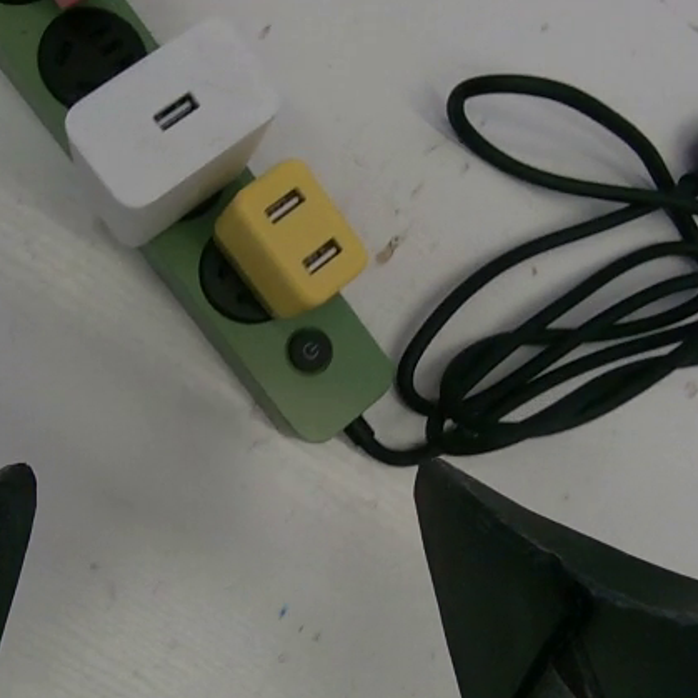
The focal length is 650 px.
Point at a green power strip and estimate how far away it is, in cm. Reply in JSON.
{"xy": [312, 405], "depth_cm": 23.5}
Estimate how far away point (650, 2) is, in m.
0.300
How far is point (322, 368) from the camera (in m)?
0.235
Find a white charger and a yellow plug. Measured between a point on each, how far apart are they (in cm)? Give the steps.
White charger: at (164, 134), depth: about 16.8 cm
Yellow plug: at (282, 230), depth: about 18.5 cm
Offset in the image plane: about 3.8 cm
Depth offset = 18.5 - 16.8 = 1.7 cm
Total distance = sqrt(offset in the image plane^2 + depth offset^2) = sqrt(3.8^2 + 1.7^2) = 4.2 cm
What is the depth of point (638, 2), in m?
0.298
